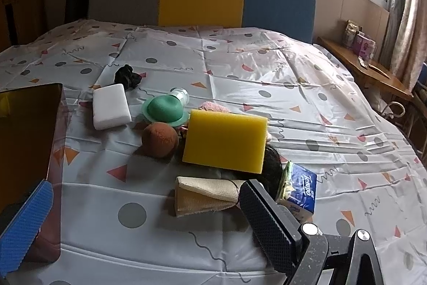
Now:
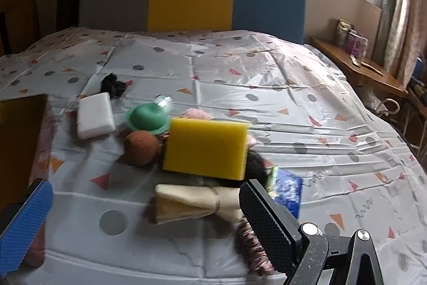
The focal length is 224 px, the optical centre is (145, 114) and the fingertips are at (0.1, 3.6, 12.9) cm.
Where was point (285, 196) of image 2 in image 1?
[301, 190]
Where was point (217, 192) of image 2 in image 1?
[237, 185]
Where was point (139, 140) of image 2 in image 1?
[158, 131]
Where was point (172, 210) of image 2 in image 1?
[192, 202]
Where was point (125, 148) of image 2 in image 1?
[143, 139]
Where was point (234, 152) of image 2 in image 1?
[253, 146]
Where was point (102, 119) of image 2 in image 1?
[118, 110]
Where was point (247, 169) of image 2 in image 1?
[265, 163]
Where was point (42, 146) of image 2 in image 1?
[56, 136]
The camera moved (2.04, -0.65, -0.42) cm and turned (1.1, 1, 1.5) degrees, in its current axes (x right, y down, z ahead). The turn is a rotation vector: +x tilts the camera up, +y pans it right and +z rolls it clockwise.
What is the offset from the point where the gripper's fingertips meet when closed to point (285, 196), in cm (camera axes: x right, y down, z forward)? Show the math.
In image 1: (301, 190)
Lens distortion: too large to triangulate
Depth by eye ≈ 22.2 cm
Right of the camera ≈ 17.2 cm
Down from the camera ≈ 10.0 cm
From the fingertips = (right, down, depth) - fingertips = (17.2, 10.0, 22.2) - (0.1, 3.6, 12.9) = (17.1, 6.4, 9.3) cm
Would the fingertips close on that exact spot? no
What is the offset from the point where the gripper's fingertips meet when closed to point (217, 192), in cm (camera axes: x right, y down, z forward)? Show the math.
In image 1: (237, 185)
Lens distortion: too large to triangulate
Depth by eye ≈ 23.1 cm
Right of the camera ≈ 8.0 cm
Down from the camera ≈ 8.7 cm
From the fingertips = (right, down, depth) - fingertips = (8.0, 8.7, 23.1) - (0.1, 3.6, 12.9) = (7.9, 5.1, 10.2) cm
Would the fingertips close on that exact spot? no
